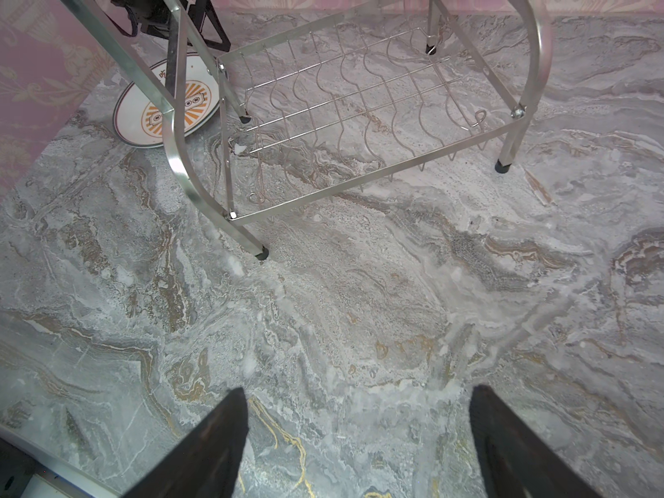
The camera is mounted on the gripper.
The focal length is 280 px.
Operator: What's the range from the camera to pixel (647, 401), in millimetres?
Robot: 216 millimetres or so.
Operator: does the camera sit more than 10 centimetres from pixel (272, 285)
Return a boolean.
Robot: True
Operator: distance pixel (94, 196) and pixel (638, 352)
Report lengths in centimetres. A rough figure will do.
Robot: Around 70 centimetres, point to point.
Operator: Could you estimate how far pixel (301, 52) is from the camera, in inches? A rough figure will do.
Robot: 19 inches or so.
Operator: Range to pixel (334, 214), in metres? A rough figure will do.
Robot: Roughly 0.35 metres.
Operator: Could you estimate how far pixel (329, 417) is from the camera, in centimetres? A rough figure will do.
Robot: Estimated at 27 centimetres.
